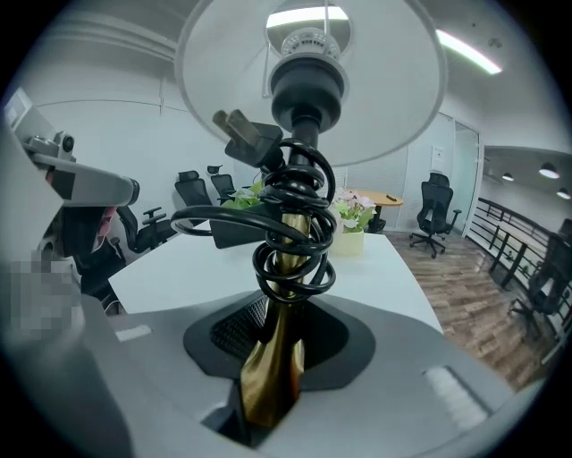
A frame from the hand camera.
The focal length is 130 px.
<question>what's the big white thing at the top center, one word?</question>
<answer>lampshade</answer>
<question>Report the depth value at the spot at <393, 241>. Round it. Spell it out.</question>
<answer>seventy-one inches</answer>
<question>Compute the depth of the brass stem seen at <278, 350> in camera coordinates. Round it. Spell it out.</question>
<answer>three inches</answer>
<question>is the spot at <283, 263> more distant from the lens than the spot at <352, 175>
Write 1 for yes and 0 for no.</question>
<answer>0</answer>
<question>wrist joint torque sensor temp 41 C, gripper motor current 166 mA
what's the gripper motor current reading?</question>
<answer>166 mA</answer>
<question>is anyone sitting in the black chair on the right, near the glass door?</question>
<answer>No, that chair is empty.</answer>
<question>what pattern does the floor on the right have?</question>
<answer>wood-grain planks</answer>
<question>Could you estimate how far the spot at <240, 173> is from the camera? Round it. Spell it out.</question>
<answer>ninety-nine inches</answer>
